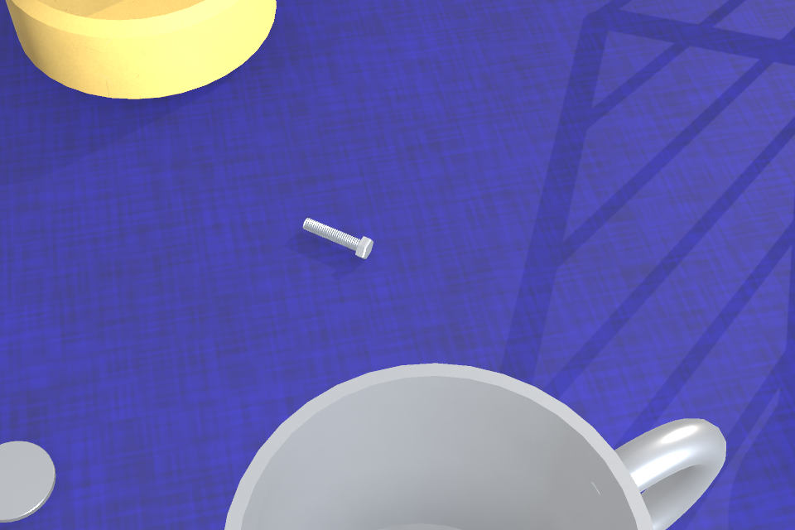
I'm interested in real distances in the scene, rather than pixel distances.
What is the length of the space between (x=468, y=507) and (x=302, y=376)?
0.067 m

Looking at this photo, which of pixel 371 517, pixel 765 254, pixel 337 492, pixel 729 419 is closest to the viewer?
pixel 337 492

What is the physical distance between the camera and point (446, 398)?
229mm

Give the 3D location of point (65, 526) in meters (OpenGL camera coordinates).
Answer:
(-0.086, -0.068, -0.283)

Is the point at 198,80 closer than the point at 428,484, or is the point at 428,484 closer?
the point at 428,484

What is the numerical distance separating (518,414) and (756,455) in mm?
107

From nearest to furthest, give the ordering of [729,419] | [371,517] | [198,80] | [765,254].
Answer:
[371,517]
[729,419]
[765,254]
[198,80]

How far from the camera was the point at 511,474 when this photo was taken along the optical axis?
0.247 meters

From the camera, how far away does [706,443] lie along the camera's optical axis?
0.229 m

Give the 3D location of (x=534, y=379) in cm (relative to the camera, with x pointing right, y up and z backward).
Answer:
(3.9, -3.3, -31.3)

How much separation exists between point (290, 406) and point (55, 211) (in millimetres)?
104

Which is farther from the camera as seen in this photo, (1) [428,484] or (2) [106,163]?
(2) [106,163]

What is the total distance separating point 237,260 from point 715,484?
0.504 feet

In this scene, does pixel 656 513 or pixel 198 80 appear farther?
pixel 198 80

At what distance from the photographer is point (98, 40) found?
349mm

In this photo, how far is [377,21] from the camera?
401 millimetres

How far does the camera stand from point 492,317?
325mm

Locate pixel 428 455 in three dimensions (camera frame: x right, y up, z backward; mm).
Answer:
(7, -44, -251)

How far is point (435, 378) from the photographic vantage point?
0.731 feet

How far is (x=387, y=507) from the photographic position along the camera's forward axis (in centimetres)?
27.1

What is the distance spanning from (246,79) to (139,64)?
0.040 meters

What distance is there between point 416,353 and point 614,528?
11.0cm

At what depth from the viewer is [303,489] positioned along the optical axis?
0.236 m
